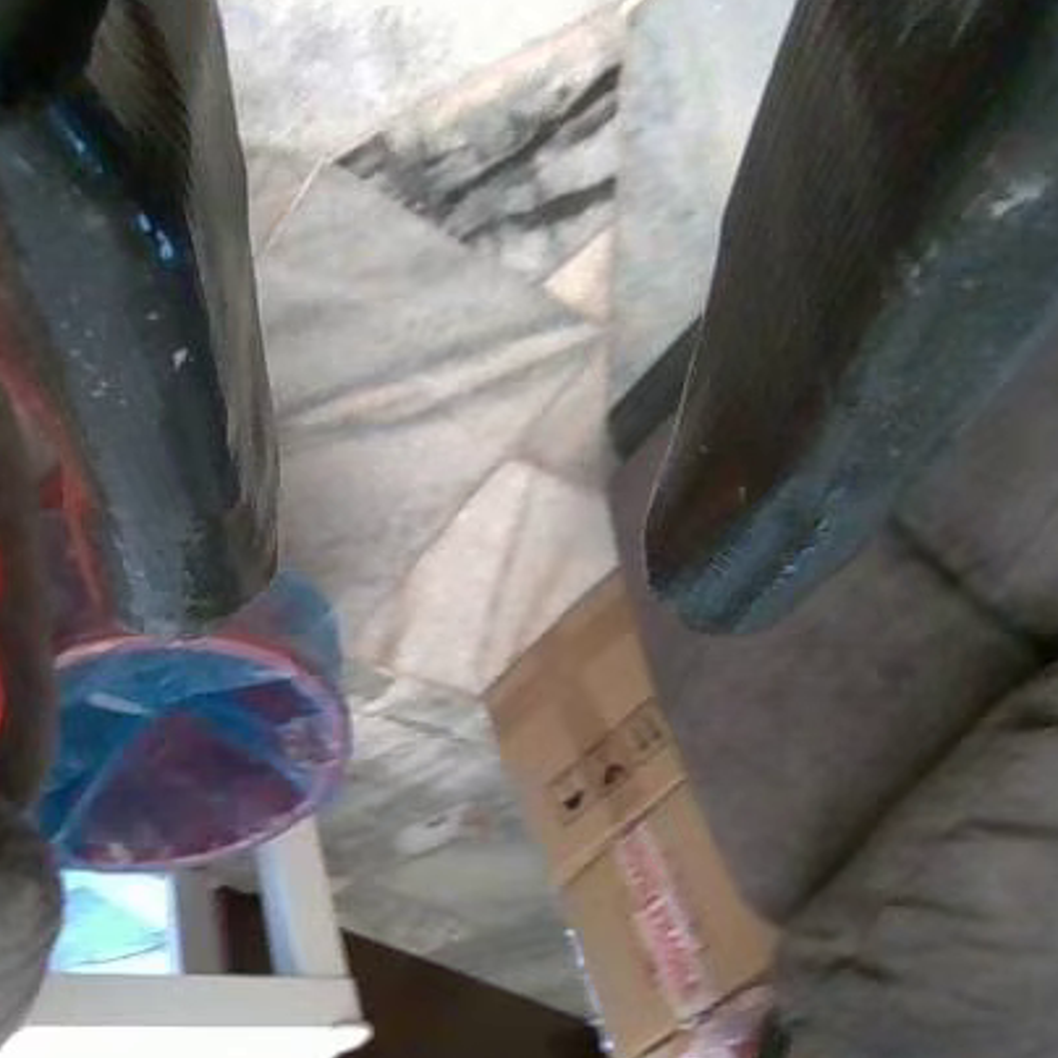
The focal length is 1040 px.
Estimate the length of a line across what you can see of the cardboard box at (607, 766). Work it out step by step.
Real size ≈ 41.4 cm
Endpoints: (555, 623), (699, 1017)
Size in pixels = √((699 - 555)² + (1017 - 623)²) = 419 px
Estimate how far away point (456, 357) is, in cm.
86.4
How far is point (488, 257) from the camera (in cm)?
80.4
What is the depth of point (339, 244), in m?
0.775
